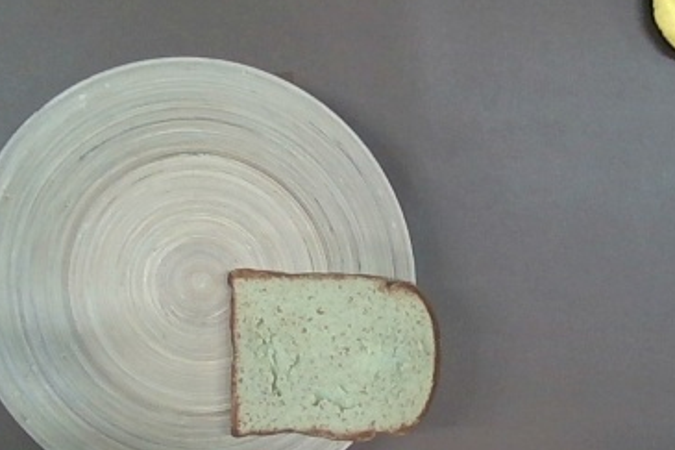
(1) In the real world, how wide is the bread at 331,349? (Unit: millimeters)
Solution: 140 mm
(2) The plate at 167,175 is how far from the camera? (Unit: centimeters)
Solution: 49.3 cm
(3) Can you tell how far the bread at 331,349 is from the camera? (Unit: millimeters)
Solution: 476 mm
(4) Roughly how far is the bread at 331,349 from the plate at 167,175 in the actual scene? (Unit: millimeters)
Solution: 166 mm
